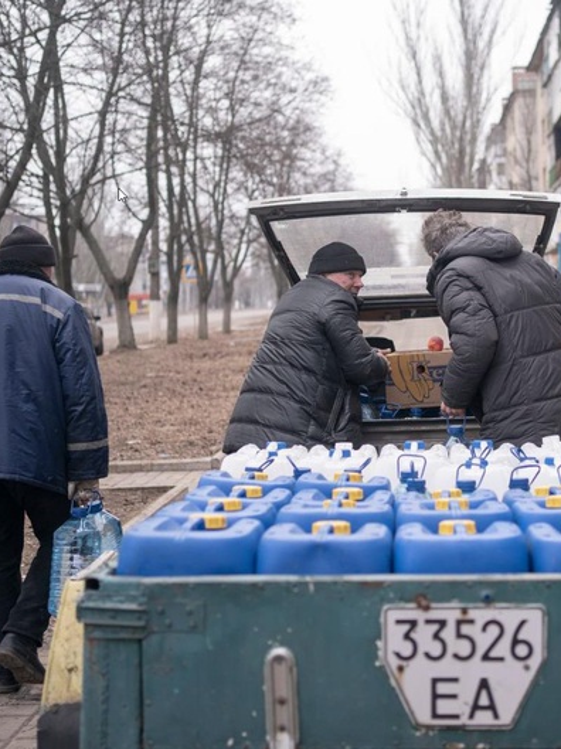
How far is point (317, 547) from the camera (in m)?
2.656
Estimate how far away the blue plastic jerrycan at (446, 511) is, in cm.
293.0
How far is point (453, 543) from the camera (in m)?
2.637
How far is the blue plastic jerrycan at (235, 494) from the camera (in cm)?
330.1
